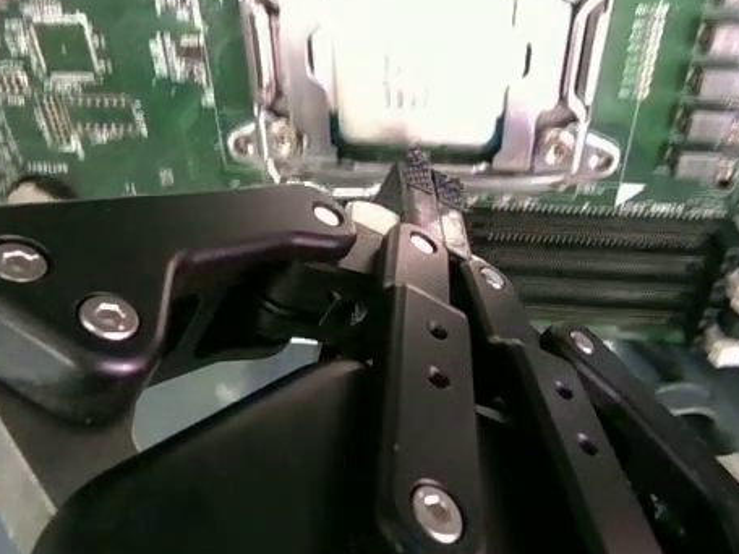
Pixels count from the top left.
Question: Find the depth of the spot at column 533, row 201. Tell me briefly.
Answer: 7 in or so.

Question: Depth to the spot at column 592, row 468, please. Tell me briefly.
Answer: I'd say 3 in.

Question: Which is more close to camera, the spot at column 17, row 172 or the spot at column 444, row 517? Tell me briefly.
Answer: The spot at column 444, row 517, I think.

Question: Estimate how far from the lens the spot at column 532, row 302 is. Tell me briefly.
Answer: Roughly 8 in from the viewpoint.

